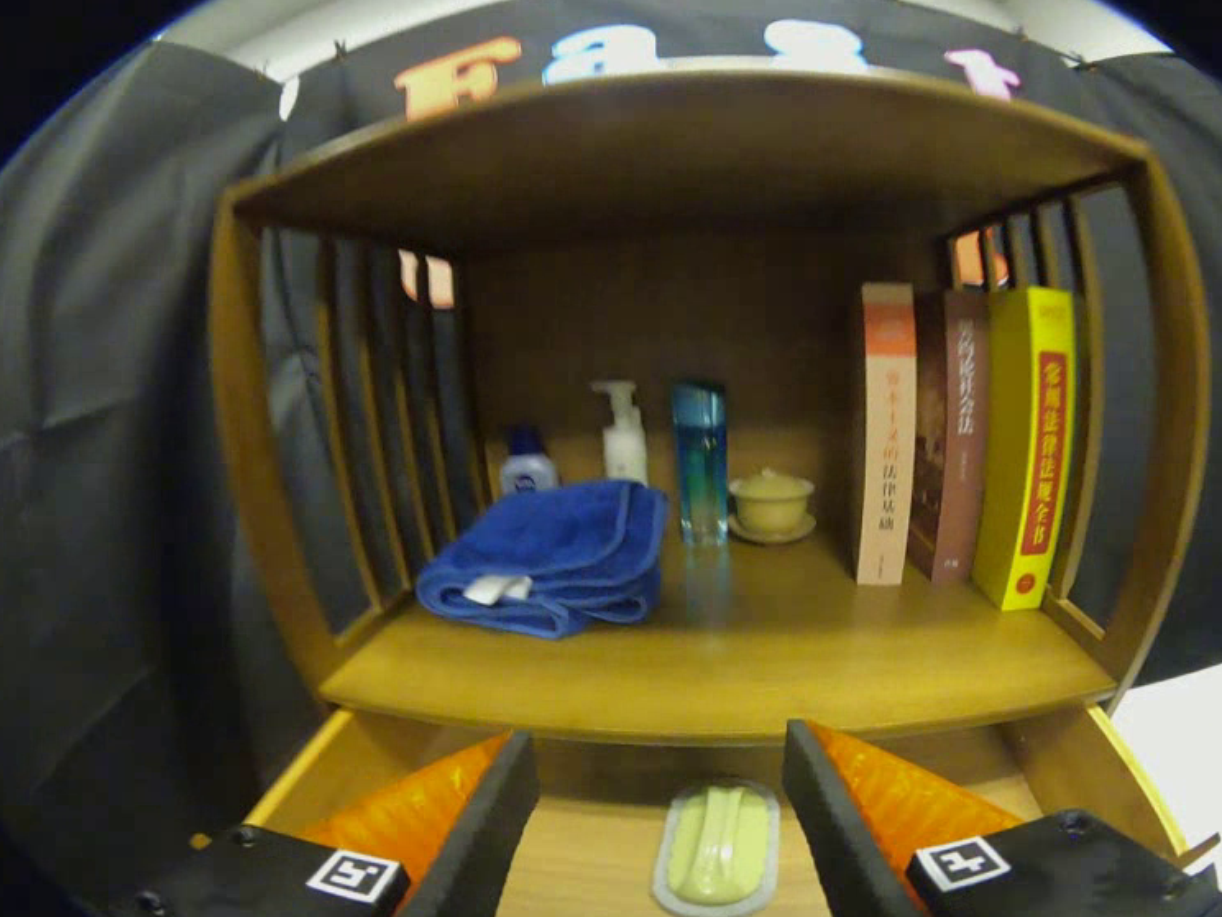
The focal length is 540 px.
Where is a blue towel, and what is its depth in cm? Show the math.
Pixel: (572, 538)
Endpoints: (418, 583), (658, 547)
Span in pixels = √((658 − 418)² + (583 − 547)²) = 243 px
Real span ≈ 21.8 cm
Distance from the camera = focal length × real span / span in pixels = 540 × 21.8 / 243 = 48.4 cm
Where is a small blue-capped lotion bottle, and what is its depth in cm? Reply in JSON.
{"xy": [695, 398], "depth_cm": 55.8}
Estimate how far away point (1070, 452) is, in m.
0.33
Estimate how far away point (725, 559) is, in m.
0.57
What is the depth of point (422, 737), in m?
0.44
